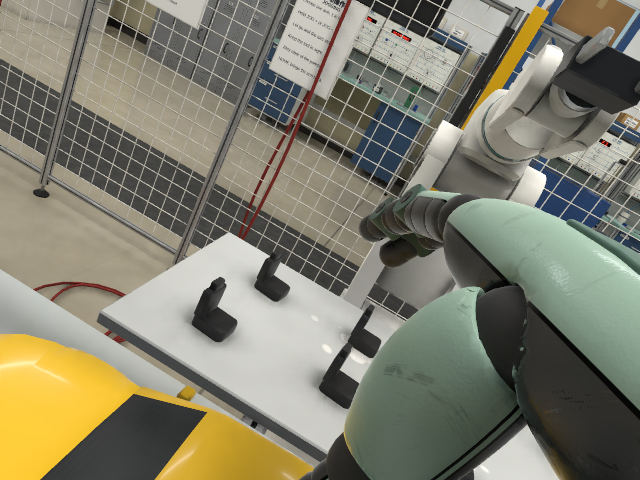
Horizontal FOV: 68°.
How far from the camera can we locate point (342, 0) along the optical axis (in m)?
1.432

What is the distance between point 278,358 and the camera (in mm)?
391

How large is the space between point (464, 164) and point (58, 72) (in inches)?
138.12

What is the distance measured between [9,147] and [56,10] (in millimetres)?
2958

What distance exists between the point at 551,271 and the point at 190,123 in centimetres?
390.6

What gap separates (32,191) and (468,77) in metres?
4.011

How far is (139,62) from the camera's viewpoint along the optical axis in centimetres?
468.2

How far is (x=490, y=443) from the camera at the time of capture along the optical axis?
0.075m

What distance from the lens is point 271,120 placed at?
5180mm

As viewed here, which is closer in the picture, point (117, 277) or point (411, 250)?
point (411, 250)

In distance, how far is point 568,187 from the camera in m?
2.650

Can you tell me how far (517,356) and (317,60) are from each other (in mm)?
1548

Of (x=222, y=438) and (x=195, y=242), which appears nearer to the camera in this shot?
(x=222, y=438)

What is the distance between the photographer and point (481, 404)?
7.2cm

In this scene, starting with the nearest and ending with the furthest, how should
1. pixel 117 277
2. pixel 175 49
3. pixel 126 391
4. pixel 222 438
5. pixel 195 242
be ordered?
pixel 222 438 < pixel 126 391 < pixel 117 277 < pixel 195 242 < pixel 175 49

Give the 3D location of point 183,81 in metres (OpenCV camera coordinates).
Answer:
(-1.409, -1.636, 4.850)

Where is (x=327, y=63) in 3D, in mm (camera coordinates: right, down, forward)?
(24, -561, 1495)

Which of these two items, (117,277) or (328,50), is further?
(117,277)

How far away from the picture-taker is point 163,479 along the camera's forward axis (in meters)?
0.155

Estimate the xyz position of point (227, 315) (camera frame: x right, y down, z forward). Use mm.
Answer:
(-77, 63, 390)

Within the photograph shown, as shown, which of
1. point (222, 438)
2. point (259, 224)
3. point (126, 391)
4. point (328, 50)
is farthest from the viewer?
point (259, 224)

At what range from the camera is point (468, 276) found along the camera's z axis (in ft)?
0.304

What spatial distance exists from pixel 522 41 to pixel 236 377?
1313 millimetres
